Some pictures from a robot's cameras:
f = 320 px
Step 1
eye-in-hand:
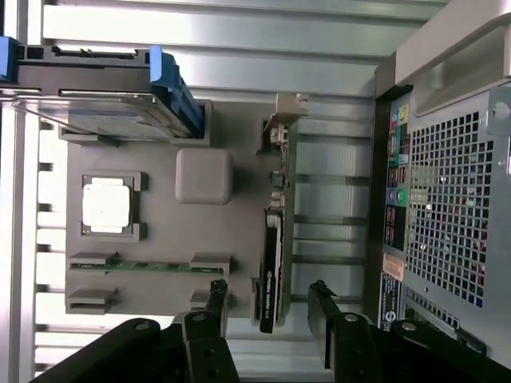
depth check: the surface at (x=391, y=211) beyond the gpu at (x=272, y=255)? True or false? true
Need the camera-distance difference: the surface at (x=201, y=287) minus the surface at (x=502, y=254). Around 5.7in, I think.
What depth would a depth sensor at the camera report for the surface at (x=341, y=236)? It's 12.3in away.
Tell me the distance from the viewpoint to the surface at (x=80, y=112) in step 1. Its depth is about 7.3in.
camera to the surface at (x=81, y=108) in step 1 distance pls It's 7.0in away.
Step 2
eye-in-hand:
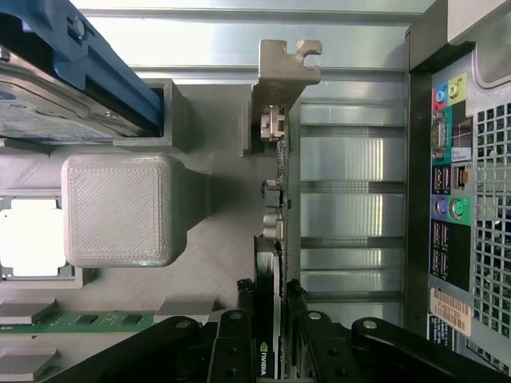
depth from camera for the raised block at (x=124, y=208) Estimated at 3.0in.
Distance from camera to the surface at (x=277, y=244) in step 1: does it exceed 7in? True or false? true
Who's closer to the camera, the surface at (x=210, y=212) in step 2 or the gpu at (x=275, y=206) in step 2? Going with the gpu at (x=275, y=206) in step 2.
